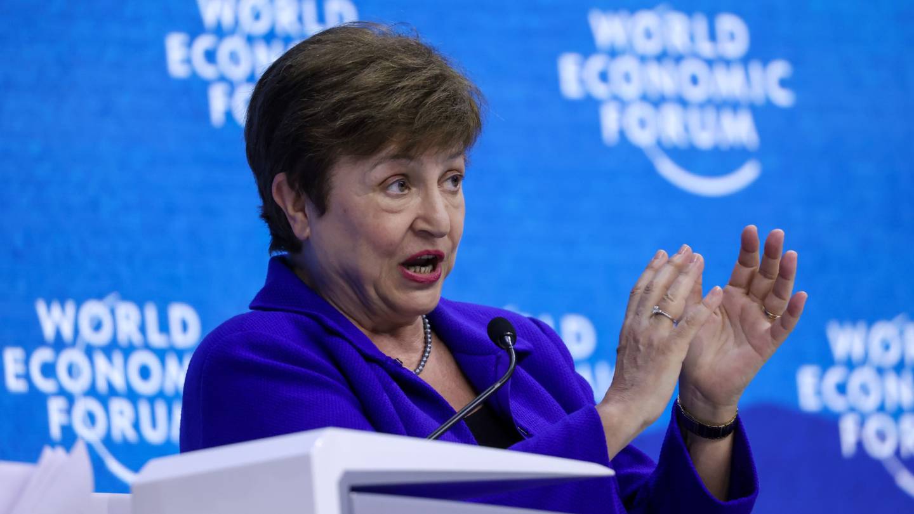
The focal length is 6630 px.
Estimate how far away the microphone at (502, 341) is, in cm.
554.6
